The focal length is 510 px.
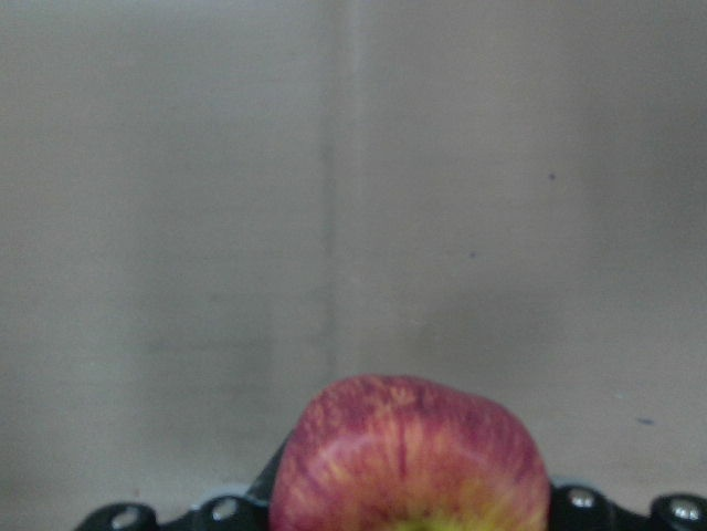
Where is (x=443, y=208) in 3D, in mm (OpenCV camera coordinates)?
(37, -25, 217)

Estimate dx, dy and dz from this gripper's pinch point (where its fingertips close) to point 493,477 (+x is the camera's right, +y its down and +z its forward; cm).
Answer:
(1.7, -1.3, -5.1)

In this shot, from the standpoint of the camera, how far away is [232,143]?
0.22 meters

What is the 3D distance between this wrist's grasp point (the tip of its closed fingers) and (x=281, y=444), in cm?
7.2

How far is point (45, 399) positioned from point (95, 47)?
155mm

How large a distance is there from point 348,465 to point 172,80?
18.5 centimetres

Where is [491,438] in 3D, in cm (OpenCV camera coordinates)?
(3.1, 3.9, 11.6)

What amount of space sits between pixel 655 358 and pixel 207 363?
0.615 ft

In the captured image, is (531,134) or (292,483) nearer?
(292,483)

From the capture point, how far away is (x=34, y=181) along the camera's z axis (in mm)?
223

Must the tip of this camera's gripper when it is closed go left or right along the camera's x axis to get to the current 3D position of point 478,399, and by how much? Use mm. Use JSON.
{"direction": "right", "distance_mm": 30}

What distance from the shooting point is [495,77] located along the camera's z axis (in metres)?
0.22

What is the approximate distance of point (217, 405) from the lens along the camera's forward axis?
0.712 feet

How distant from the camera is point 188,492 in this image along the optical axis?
0.709ft

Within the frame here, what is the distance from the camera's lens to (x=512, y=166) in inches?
8.52

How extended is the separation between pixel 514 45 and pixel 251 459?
0.681 feet

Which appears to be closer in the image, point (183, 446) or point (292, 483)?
point (292, 483)

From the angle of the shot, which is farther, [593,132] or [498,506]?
[593,132]

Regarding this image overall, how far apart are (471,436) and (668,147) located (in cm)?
17.1

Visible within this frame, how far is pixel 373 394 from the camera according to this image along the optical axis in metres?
0.12

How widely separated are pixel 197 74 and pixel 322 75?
5.4 cm

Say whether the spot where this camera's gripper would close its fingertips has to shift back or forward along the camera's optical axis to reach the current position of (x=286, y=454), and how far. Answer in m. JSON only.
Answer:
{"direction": "back", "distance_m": 0.044}

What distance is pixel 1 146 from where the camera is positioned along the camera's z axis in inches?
8.81

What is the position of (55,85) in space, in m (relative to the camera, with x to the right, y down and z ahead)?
(-0.131, -0.080, 0.224)

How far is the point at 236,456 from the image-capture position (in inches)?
8.50
